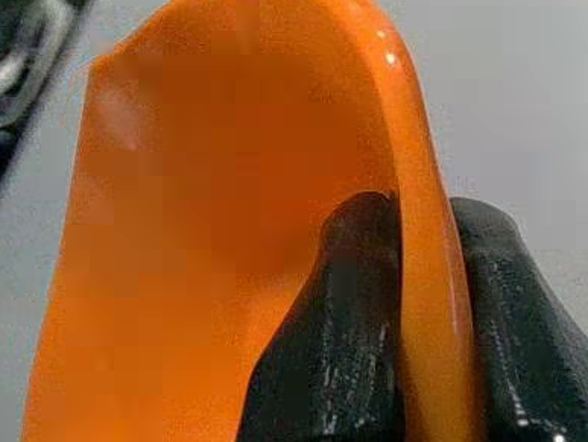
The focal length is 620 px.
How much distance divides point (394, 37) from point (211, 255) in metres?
0.100

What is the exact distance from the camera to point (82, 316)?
0.167 meters

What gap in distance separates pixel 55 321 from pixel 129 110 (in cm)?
6.0

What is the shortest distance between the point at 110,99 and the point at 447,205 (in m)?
0.105

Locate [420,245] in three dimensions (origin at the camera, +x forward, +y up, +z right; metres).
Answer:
(0.063, -0.003, 0.013)

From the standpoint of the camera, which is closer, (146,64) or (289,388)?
(289,388)

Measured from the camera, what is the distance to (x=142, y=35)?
13.0cm

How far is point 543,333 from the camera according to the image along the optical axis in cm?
6.0

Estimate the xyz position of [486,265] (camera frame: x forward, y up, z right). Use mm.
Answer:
(68, -5, 22)

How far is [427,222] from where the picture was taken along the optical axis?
2.47 inches

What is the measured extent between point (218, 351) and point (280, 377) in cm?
10.6

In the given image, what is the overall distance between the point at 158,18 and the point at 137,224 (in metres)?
0.057

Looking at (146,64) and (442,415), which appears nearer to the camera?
(442,415)

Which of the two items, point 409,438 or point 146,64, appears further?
point 146,64

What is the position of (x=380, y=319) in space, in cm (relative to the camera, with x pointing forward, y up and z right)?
(6.3, -1.0, 0.9)

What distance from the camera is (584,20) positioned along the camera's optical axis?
0.718 feet

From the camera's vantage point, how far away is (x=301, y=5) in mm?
88

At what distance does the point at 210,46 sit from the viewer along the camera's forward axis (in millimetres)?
119

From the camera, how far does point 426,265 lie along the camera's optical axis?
0.062 m

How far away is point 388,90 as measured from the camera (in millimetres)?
68
